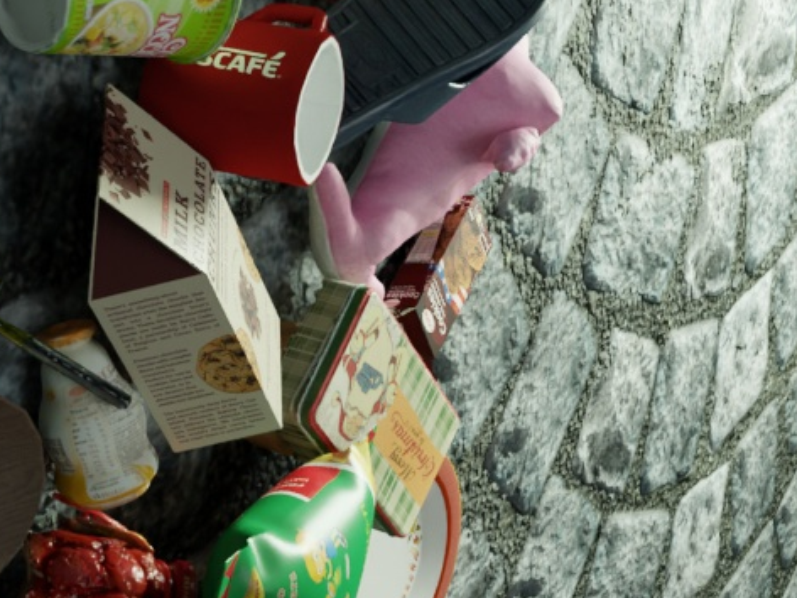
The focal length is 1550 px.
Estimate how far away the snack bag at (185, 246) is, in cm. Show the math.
Edges: (108, 86), (266, 434)
True size ≈ 22.1 cm
Apparent size = √((266 − 108)² + (434 − 86)²) = 382 px
Distance = focal length × true size ÷ apparent size = 1550 × 22.1 ÷ 382 = 89.7 cm
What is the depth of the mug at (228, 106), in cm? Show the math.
Edges: (138, 97), (344, 97)
True size ≈ 12.2 cm
Apparent size = 344 − 138 = 206 px
Distance = focal length × true size ÷ apparent size = 1550 × 12.2 ÷ 206 = 91.8 cm
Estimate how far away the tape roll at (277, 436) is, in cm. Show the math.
Edges: (283, 320), (286, 455)
True size ≈ 9.7 cm
Apparent size = √((286 − 283)² + (455 − 320)²) = 135 px
Distance = focal length × true size ÷ apparent size = 1550 × 9.7 ÷ 135 = 111.4 cm
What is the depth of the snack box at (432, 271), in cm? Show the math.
Edges: (475, 197), (406, 334)
True size ≈ 11.9 cm
Apparent size = √((475 − 406)² + (334 − 197)²) = 153 px
Distance = focal length × true size ÷ apparent size = 1550 × 11.9 ÷ 153 = 120.6 cm
